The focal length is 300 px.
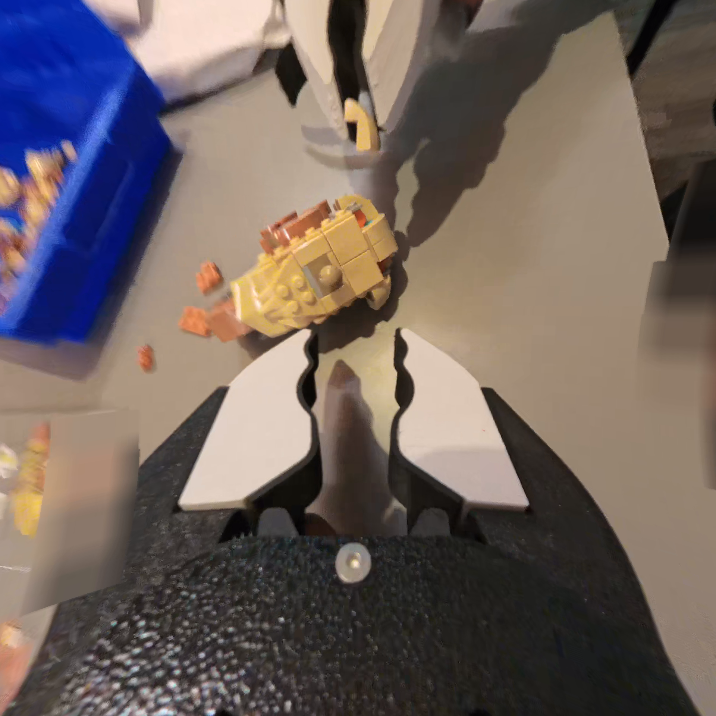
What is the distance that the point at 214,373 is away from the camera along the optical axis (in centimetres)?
19.2

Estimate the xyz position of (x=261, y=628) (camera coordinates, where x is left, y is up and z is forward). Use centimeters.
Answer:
(1.3, -3.8, 4.2)

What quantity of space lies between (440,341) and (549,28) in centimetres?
22.3

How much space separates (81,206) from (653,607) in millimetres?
359

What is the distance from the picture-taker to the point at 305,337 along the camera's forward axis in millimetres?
116

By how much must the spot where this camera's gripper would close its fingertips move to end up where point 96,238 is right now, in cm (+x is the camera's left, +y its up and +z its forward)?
(17.8, 7.0, 6.2)

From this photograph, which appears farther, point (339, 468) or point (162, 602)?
point (339, 468)

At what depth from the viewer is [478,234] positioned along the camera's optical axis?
0.172 metres

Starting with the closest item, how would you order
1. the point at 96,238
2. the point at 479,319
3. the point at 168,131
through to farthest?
the point at 479,319 → the point at 96,238 → the point at 168,131

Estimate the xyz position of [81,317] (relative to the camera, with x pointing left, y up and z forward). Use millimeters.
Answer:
(200, 29, 217)

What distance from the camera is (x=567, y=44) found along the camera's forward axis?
190 millimetres

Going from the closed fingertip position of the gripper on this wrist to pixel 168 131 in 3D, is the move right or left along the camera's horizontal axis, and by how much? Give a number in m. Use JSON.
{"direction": "left", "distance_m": 0.166}

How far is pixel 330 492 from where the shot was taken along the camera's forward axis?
0.156 m

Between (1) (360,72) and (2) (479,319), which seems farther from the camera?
(2) (479,319)

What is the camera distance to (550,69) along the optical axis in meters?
0.188

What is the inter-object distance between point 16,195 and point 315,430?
41.2 centimetres

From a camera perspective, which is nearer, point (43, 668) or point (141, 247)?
point (43, 668)

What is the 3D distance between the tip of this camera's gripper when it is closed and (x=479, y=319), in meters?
0.069

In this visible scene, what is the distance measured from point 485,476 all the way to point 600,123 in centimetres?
22.0

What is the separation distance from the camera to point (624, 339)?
141mm

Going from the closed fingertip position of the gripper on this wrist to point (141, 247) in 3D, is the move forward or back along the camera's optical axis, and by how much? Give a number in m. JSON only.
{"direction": "forward", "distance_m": 0.094}

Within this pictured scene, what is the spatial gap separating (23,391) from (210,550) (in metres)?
0.288

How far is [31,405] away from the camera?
223 mm

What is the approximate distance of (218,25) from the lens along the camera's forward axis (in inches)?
9.18

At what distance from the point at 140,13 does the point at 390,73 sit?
0.289m

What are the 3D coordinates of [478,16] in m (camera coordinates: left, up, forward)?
(-0.085, 0.242, 0.213)

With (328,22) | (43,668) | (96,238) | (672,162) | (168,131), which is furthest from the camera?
(672,162)
